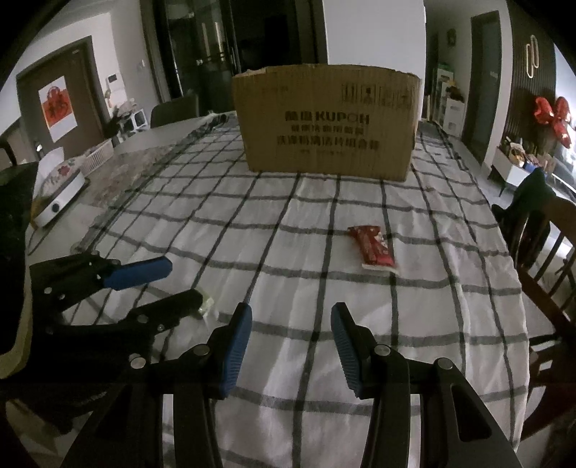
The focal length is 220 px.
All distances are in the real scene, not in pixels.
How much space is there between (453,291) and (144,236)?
353 mm

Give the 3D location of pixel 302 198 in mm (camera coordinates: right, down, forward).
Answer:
(14, -60, 264)

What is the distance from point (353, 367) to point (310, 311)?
90mm

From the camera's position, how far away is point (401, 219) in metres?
0.22

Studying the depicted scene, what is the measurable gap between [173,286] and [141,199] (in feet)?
0.76

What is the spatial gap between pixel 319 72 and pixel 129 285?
274mm

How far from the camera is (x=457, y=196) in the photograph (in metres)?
0.25

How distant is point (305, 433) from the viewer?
104mm

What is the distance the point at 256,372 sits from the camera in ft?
0.44

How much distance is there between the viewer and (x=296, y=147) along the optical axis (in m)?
0.27

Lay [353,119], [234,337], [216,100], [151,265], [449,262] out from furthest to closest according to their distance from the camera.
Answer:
[216,100], [353,119], [449,262], [151,265], [234,337]

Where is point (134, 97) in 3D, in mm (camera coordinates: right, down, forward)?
(-1592, -1527, 1434)

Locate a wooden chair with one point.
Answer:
[545, 303]

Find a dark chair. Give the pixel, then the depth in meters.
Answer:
(175,110), 0.783 meters

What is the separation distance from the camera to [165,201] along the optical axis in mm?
301

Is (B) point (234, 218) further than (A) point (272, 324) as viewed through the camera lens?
Yes

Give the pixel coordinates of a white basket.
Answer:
(95,157)

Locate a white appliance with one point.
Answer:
[59,196]

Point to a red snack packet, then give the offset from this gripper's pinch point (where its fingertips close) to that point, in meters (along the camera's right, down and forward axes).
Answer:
[373, 247], offset (0.068, -0.037, 0.051)

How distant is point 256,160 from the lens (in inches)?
11.92

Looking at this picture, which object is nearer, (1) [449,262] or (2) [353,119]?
(1) [449,262]

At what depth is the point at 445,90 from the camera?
2.11 metres
